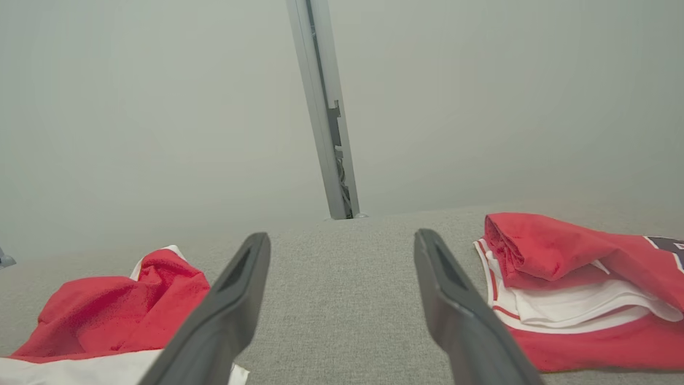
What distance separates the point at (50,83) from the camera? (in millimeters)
About 725 mm
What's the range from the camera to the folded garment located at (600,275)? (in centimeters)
About 27.2 cm
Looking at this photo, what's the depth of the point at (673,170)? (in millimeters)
About 671 mm
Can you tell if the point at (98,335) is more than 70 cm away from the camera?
No
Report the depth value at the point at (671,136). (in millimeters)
About 646 mm
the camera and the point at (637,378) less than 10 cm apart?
No
